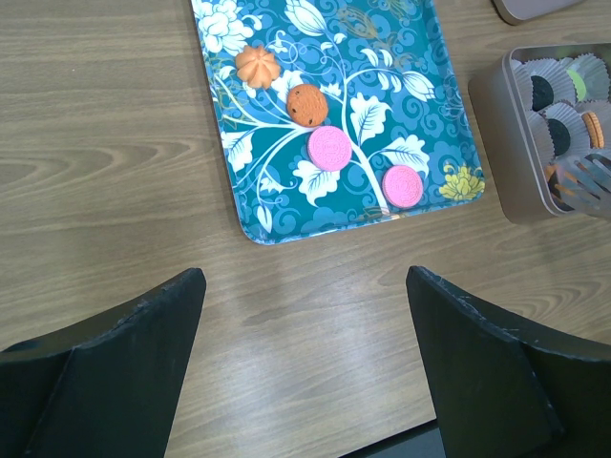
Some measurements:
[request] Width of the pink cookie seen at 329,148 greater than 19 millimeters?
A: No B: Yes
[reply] B
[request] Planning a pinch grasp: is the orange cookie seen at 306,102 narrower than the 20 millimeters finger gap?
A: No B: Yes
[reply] A
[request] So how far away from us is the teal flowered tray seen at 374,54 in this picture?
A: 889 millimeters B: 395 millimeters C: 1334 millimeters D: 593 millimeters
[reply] B
